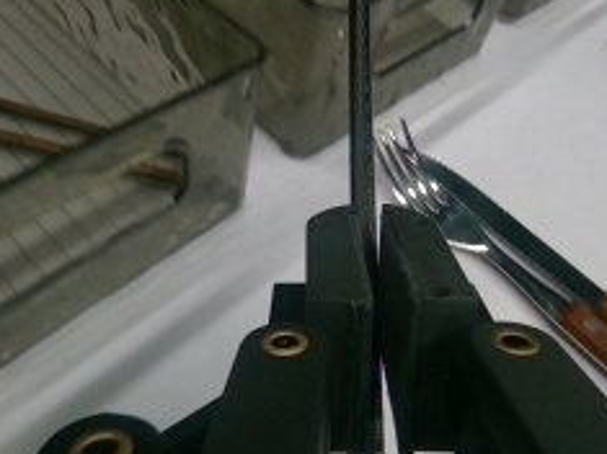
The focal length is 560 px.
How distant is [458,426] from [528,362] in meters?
0.016

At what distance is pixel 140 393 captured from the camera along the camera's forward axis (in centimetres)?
18.1

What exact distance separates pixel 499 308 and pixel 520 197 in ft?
0.209

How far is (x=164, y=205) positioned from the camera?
0.184 m

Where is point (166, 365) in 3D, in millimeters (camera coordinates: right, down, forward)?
(-45, 46, 187)

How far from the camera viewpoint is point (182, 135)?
0.162 meters

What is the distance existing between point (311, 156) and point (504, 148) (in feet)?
0.328

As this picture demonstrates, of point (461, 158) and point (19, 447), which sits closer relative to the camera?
point (19, 447)

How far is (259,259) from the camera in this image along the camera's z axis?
8.53 inches

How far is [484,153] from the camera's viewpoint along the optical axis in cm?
27.2

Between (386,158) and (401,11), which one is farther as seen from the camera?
(386,158)

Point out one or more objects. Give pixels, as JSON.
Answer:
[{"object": "thin black chopstick", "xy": [360, 63]}]

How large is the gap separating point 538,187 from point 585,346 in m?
0.085

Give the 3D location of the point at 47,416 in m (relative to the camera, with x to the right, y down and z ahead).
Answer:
(-0.078, 0.058, 0.172)

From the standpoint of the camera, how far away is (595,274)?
239 mm

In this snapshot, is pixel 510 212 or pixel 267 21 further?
pixel 510 212

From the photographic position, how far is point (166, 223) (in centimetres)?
19.1

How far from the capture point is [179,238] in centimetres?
20.6
